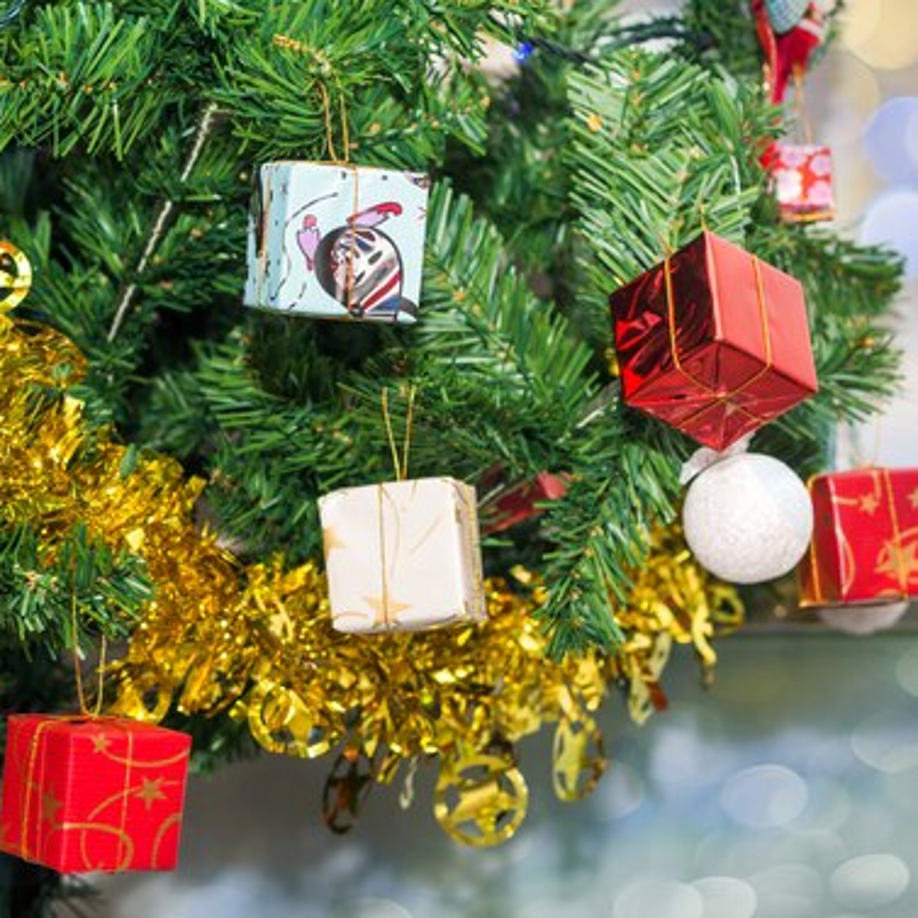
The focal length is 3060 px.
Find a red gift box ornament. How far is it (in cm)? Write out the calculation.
Pixel: (714, 342)
Edge pixels: (622, 288), (809, 395)
Size in the image = sqrt((809 - 622)**2 + (395 - 288)**2) = 215 px
Physical size ~ 6.0 cm
Depth = focal length * physical size / size in the image = 3060 * 6.0 / 215 = 85.4 cm
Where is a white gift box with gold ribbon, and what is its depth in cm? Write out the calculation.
Pixel: (337, 242)
Edge pixels: (252, 237), (424, 247)
Size in the image = sqrt((424 - 252)**2 + (247 - 237)**2) = 172 px
Physical size ~ 4.7 cm
Depth = focal length * physical size / size in the image = 3060 * 4.7 / 172 = 83.6 cm
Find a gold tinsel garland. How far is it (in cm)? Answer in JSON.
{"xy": [193, 571], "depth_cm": 91.6}
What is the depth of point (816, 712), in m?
1.15
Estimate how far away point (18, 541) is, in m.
0.86
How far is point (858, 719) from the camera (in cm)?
114.9
